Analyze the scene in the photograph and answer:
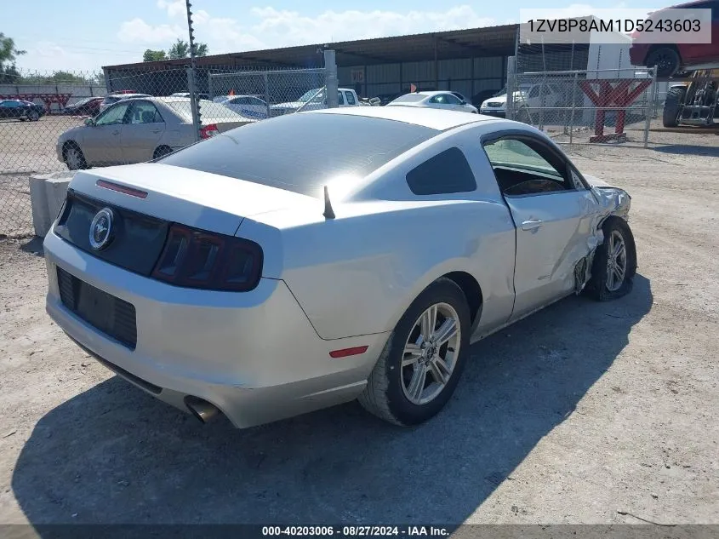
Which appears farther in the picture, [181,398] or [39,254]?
[39,254]

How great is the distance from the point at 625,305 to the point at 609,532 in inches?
110

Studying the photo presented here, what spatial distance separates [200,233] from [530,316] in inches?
119

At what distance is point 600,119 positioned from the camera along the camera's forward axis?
17.6 meters

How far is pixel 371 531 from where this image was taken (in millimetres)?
2428

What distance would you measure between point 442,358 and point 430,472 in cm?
67

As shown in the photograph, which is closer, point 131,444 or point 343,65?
point 131,444

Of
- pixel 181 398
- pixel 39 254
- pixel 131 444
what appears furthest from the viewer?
pixel 39 254

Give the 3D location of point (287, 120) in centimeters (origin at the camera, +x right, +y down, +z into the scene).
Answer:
(-47, -96, 391)

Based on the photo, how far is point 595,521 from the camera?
2486 mm

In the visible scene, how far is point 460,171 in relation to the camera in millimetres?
3371

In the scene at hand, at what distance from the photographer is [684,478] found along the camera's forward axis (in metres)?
2.76

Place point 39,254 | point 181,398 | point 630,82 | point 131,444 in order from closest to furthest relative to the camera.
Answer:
1. point 181,398
2. point 131,444
3. point 39,254
4. point 630,82

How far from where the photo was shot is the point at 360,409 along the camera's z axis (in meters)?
3.34

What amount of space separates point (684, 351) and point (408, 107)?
8.05 ft

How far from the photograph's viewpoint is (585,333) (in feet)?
14.3

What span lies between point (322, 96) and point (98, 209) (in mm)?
10090

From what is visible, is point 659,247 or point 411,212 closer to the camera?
point 411,212

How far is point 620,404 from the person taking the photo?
11.1 ft

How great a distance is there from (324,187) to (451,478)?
1432 mm

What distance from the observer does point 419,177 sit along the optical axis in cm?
310

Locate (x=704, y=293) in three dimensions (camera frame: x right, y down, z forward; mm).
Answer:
(2911, 201, 5102)

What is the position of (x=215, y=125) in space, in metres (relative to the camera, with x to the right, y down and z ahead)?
(-2.36, -2.36, 9.95)
